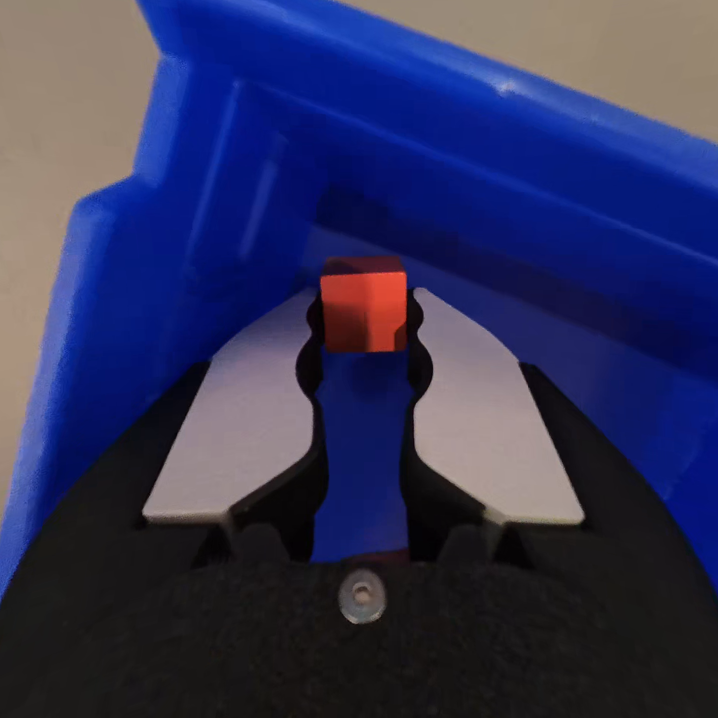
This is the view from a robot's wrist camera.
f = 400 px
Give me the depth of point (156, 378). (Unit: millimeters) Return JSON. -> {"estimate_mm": 89}
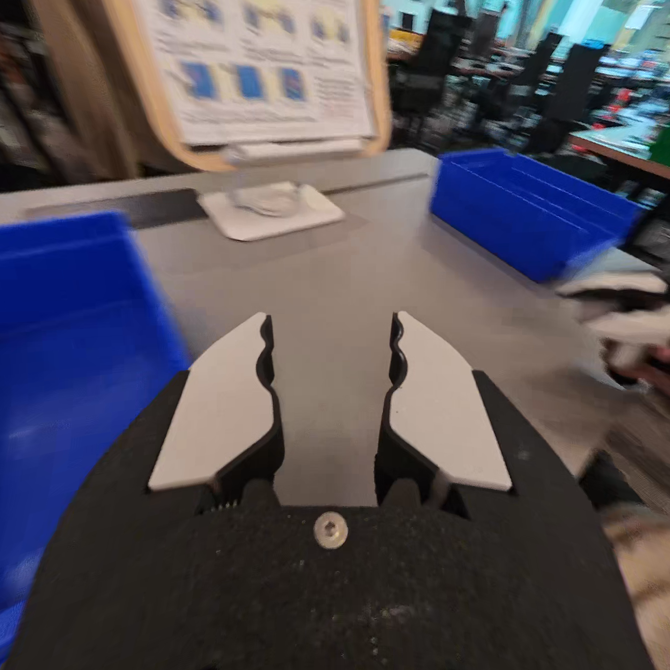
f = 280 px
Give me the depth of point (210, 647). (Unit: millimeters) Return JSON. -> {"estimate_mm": 37}
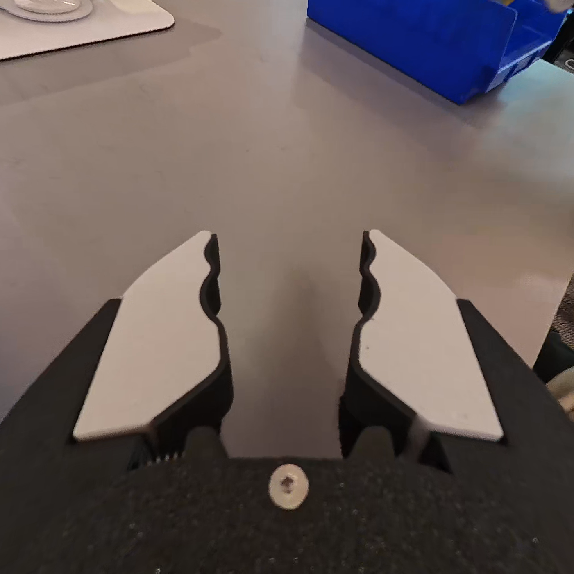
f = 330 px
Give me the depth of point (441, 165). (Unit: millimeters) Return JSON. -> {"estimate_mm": 312}
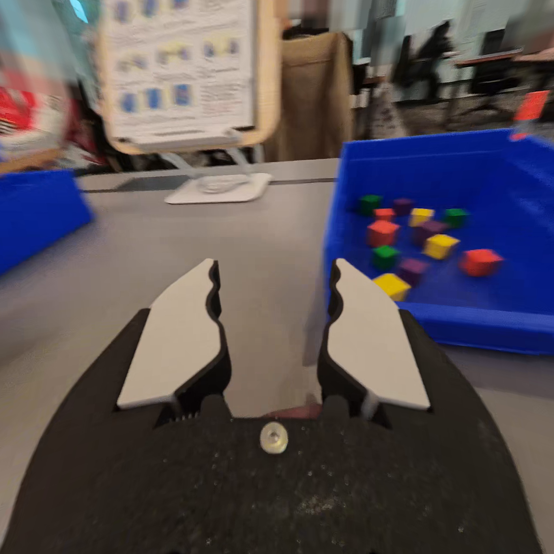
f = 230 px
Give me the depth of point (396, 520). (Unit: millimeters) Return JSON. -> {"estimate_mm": 39}
